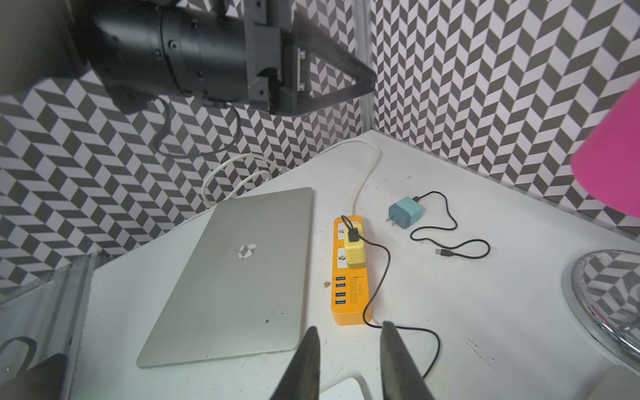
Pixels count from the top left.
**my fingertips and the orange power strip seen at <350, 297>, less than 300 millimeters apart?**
yes

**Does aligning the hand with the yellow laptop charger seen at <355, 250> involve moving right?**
yes

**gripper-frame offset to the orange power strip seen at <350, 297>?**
right by 27 millimeters, then down by 141 millimeters, then forward by 147 millimeters

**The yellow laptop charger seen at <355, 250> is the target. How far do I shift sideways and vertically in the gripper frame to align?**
right by 37 millimeters, then down by 109 millimeters

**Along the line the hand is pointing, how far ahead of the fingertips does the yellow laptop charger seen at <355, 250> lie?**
approximately 196 millimeters

